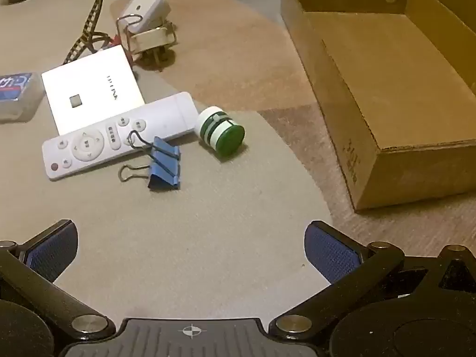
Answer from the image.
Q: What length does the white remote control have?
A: 144 mm
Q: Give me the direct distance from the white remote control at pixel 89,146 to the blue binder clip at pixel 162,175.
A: 74 mm
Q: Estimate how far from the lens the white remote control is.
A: 295 mm
